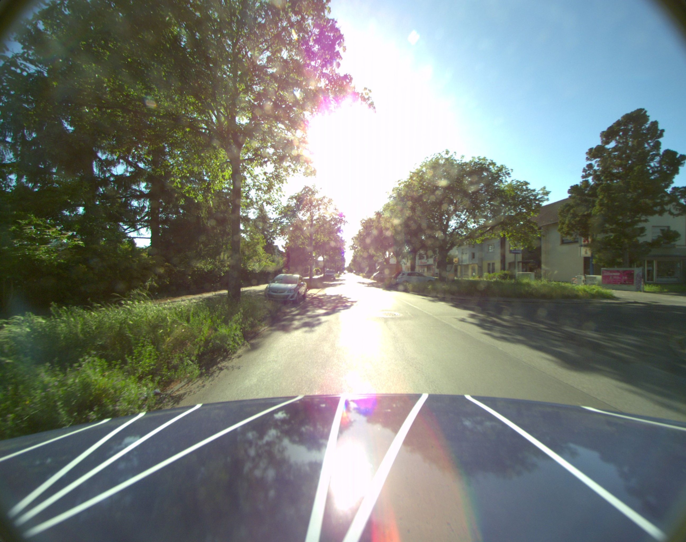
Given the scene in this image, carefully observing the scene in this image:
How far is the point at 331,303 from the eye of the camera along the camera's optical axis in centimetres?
1261

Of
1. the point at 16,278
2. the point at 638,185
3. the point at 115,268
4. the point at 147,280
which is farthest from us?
the point at 638,185

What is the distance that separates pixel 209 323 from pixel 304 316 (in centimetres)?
400

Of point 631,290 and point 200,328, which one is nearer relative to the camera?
point 200,328

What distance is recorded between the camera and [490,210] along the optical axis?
1534 cm

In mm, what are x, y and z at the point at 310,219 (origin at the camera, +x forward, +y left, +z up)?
(25843, 3683, 5820)

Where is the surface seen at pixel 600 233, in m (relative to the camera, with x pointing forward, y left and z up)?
(18.06, -19.22, 3.05)

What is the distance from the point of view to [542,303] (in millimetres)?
12010

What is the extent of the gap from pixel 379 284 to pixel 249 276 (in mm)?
15571

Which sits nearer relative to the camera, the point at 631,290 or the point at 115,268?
the point at 115,268

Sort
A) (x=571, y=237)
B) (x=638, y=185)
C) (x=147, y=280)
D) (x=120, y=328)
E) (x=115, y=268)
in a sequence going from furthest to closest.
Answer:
(x=571, y=237) → (x=638, y=185) → (x=147, y=280) → (x=115, y=268) → (x=120, y=328)

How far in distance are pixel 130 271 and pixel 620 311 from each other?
2013cm

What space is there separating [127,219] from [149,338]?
55.3 ft

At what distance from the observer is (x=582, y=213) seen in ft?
61.6

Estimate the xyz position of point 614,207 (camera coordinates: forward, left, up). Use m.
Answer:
(17.10, -19.16, 4.70)

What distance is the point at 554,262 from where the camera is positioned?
26113mm

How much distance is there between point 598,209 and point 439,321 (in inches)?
760

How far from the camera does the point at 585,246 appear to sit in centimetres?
2003

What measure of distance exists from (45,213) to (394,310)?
13180 mm

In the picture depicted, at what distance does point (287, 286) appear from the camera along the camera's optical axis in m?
12.4

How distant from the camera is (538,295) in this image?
44.2ft

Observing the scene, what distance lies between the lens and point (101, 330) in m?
3.65

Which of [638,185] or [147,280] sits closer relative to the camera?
[147,280]
